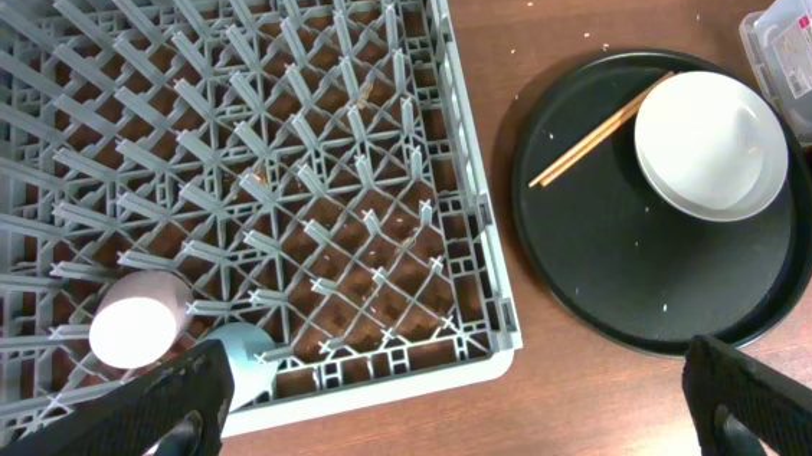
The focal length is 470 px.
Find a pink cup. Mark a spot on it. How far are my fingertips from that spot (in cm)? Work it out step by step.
Where the fingertips would meet: pixel (457, 362), depth ≈ 9.5 cm
Pink cup: pixel (140, 327), depth ≈ 36.9 cm
Forward = object depth - fingertip depth = 36.9 - 9.5 = 27.4 cm
Right of the fingertips ≈ -25.5 cm
Down from the fingertips ≈ 7.0 cm
Straight-line distance = √(forward² + right² + down²) = √(27.4² + (-25.5)² + 7.0²) = 38.1 cm
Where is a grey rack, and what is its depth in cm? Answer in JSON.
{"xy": [475, 197], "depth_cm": 44.8}
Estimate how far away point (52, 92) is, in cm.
49.5
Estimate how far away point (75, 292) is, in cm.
46.2
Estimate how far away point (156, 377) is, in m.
0.074
